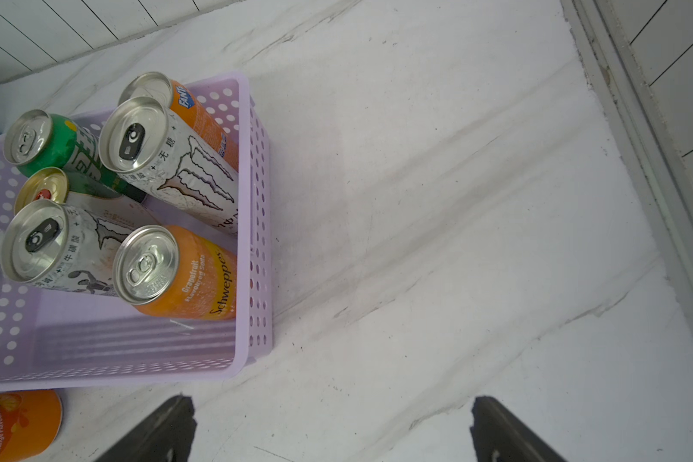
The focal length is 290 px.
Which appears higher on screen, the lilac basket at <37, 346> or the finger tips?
the lilac basket at <37, 346>
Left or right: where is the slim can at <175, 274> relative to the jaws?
left
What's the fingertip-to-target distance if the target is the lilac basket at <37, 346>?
439 millimeters
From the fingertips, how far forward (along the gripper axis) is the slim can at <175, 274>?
107 millimeters
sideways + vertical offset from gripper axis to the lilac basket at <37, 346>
left: 356 millimeters, then down: 167 millimeters
